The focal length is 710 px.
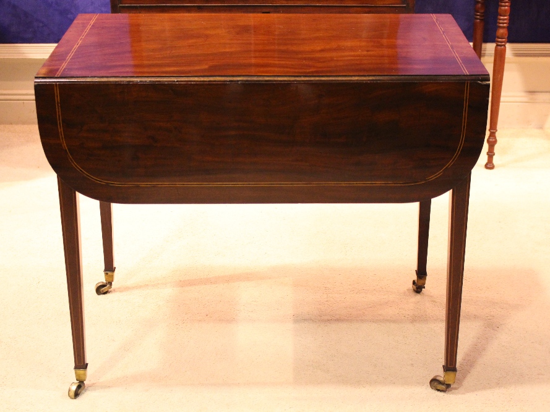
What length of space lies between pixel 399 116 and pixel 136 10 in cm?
114

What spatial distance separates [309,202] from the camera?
1601 millimetres

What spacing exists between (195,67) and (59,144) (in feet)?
1.08

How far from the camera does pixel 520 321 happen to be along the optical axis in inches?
81.9

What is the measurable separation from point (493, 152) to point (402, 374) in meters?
1.51

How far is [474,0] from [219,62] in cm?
216

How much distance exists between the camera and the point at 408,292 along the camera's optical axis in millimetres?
2218

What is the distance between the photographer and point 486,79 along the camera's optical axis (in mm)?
1462

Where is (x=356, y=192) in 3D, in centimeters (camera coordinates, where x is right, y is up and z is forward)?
(18, 3, 158)

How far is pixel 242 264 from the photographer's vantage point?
2.39 metres

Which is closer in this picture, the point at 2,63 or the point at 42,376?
the point at 42,376

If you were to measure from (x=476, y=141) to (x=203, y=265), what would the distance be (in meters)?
1.15

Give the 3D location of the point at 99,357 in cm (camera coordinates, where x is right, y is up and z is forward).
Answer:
(-48, -41, 193)

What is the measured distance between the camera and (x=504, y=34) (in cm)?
288

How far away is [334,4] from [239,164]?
1003 mm

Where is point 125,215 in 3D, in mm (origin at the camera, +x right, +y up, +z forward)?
(-574, -36, 2734)

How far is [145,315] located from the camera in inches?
83.2

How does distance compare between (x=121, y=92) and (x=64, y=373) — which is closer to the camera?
(x=121, y=92)

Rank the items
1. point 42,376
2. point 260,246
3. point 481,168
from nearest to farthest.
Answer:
point 42,376, point 260,246, point 481,168

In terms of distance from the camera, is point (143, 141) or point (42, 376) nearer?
point (143, 141)

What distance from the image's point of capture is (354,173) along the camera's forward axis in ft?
5.08

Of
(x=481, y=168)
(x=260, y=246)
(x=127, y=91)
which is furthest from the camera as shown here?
(x=481, y=168)

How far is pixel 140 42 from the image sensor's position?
5.54 ft
